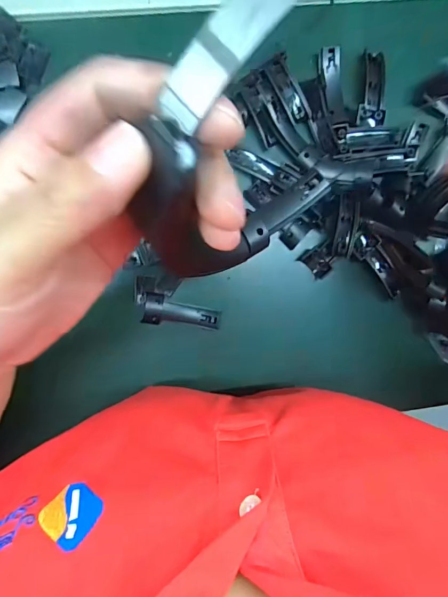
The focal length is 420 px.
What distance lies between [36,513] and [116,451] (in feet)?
0.145

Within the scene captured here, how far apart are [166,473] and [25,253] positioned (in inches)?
5.27

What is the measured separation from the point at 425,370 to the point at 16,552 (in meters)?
0.325

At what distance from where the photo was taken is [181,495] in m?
0.196

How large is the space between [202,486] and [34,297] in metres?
0.125

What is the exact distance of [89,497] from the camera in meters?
0.193

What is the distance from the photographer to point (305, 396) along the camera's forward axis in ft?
0.838

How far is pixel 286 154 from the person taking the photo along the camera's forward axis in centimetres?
33.5

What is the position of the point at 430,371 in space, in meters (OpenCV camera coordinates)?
(0.178, 0.063, 0.359)

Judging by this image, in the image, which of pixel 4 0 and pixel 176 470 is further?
pixel 4 0

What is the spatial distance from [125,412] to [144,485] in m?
0.057

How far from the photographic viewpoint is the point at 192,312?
332mm

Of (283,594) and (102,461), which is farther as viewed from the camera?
(102,461)

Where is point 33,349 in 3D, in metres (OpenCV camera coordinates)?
(-0.082, 0.022, 0.179)

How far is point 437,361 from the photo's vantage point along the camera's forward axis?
0.355m

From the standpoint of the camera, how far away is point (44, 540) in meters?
0.175

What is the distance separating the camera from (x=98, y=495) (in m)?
0.194

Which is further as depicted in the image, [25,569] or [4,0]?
[4,0]

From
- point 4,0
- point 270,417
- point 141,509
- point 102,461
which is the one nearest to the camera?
point 141,509

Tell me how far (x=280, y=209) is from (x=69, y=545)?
190 millimetres

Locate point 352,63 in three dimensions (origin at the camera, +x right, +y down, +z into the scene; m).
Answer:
(0.104, -0.191, 0.338)

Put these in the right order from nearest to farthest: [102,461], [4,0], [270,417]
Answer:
[102,461]
[270,417]
[4,0]

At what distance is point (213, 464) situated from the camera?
210 millimetres
